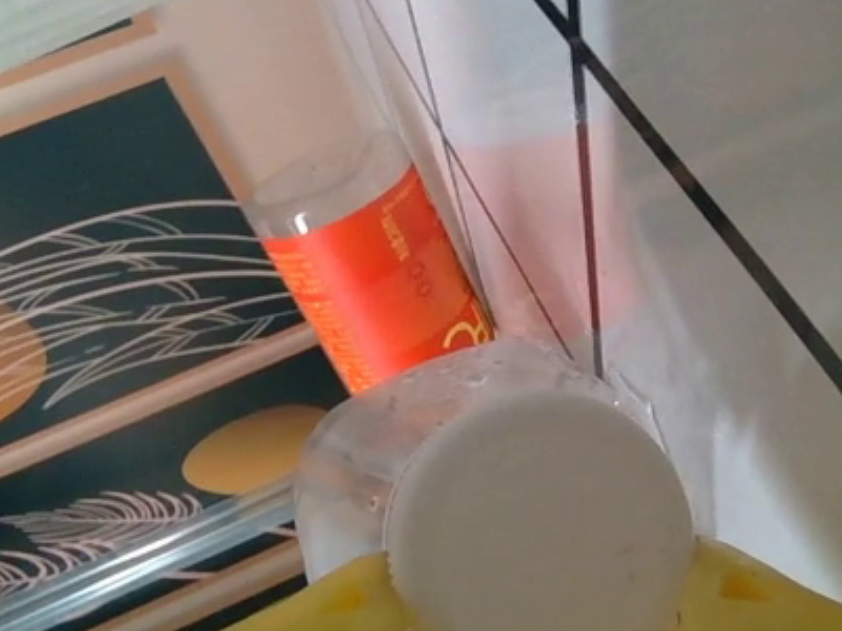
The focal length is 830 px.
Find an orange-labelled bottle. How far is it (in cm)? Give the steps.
Location: (346, 224)
Edges: (296, 299), (443, 226)
Size in the image = sqrt((443 - 296)**2 + (299 - 226)**2) = 164 px
Real size ~ 5.3 cm
Distance = focal length * real size / size in the image = 830 * 5.3 / 164 = 26.8 cm
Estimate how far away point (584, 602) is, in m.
0.083
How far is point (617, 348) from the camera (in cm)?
14.5
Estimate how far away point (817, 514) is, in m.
0.090
